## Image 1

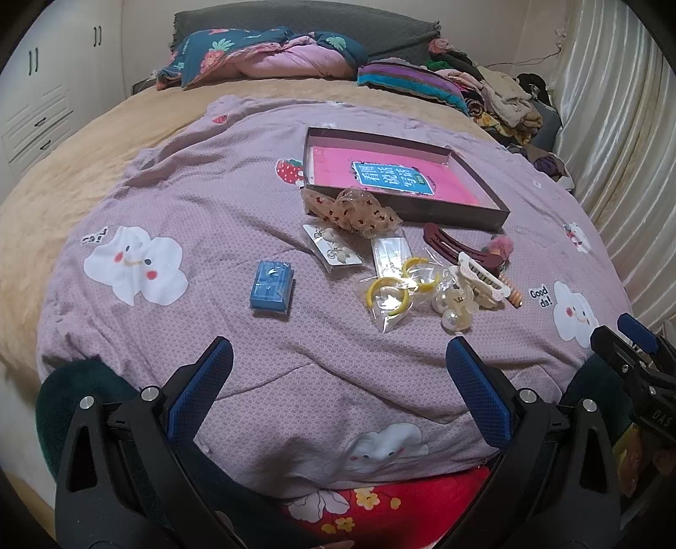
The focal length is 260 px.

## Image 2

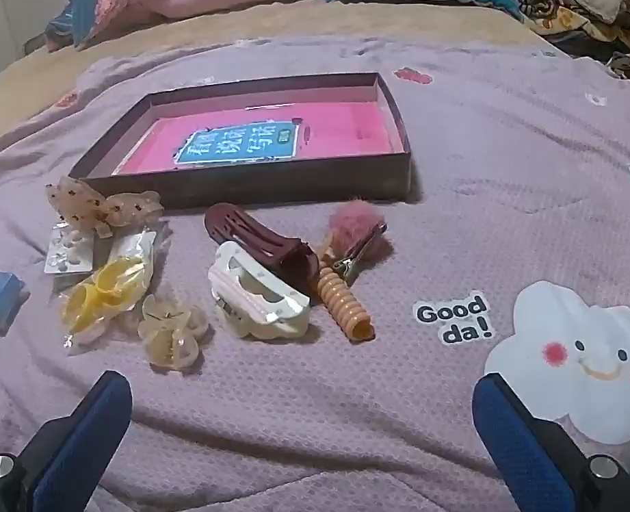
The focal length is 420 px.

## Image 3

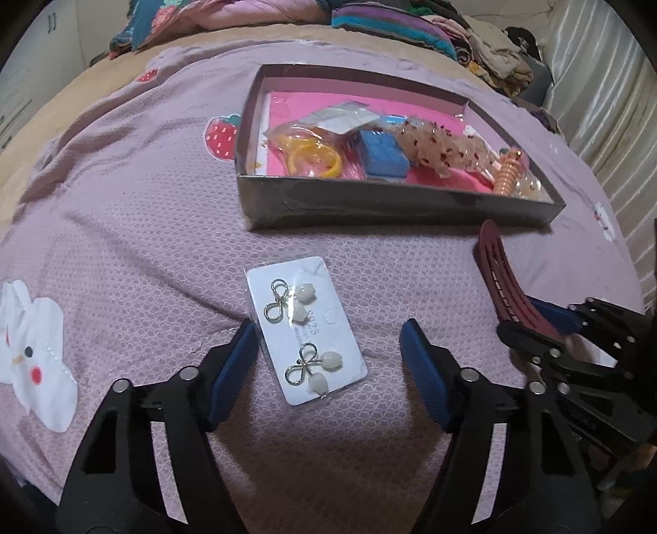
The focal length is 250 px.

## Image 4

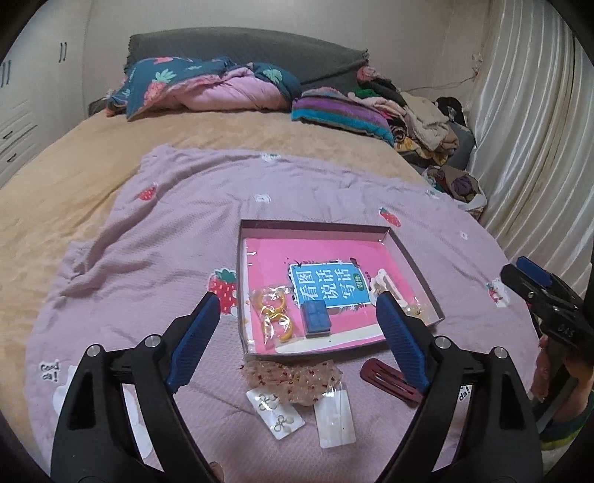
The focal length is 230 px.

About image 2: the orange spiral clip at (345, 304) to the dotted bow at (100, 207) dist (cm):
19.5
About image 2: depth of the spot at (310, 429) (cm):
20.3
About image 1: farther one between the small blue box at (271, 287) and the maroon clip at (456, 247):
maroon clip
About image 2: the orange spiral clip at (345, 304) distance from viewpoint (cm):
24.9
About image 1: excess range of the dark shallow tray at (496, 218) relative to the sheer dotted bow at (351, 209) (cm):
9.0
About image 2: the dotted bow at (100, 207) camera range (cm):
28.7
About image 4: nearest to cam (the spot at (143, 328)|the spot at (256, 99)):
spot at (143, 328)
